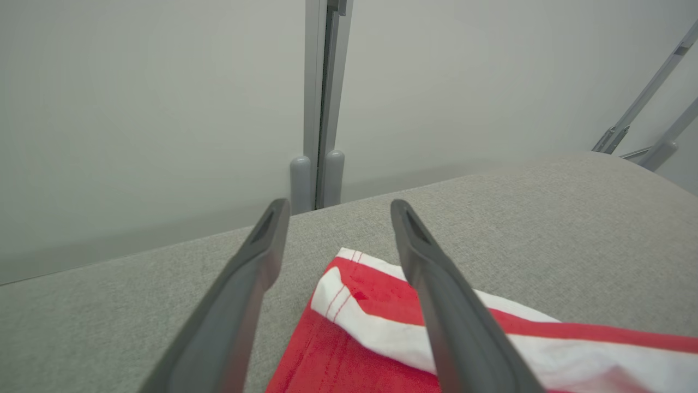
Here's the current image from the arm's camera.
The z-distance from the camera to the grey post at (x=326, y=110) is 44.1 centimetres.
The estimated depth of point (x=216, y=95) from the camera is 36.1 centimetres.
The estimated depth of point (x=246, y=275) from the camera is 7.5 centimetres.
Depth-wise, of point (x=313, y=168) and point (x=566, y=205), the nearer is point (x=566, y=205).
The estimated distance from the grey post at (x=326, y=110) to point (x=93, y=169) is 34.6 centimetres.
The camera sees point (x=576, y=72) at a depth of 60.2 centimetres.
From the viewpoint of this photo, point (x=93, y=169) is 36.0 centimetres away.
The real-world distance between point (x=246, y=275) and point (x=576, y=72) is approximately 82.6 centimetres.
